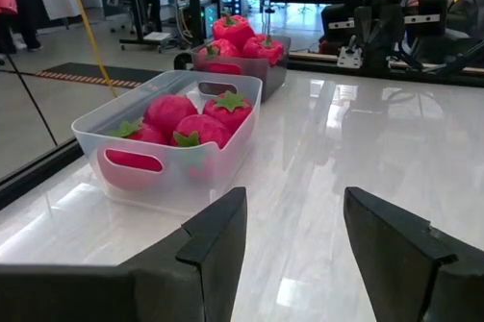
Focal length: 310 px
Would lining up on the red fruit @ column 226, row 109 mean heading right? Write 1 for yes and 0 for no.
0

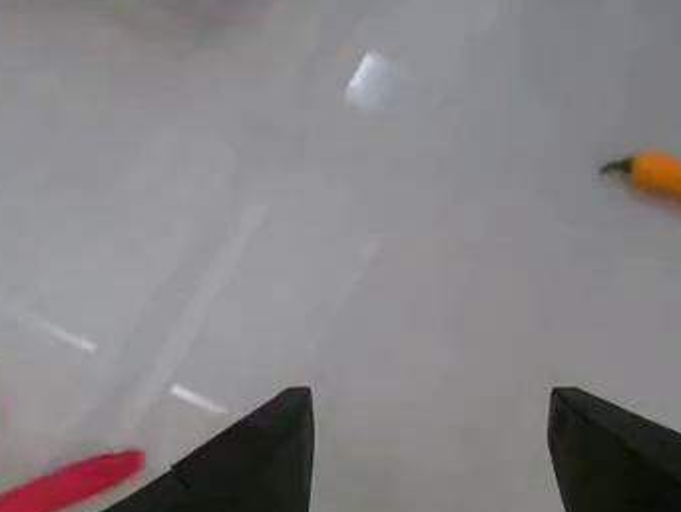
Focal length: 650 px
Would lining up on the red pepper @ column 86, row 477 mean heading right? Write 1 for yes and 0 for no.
0

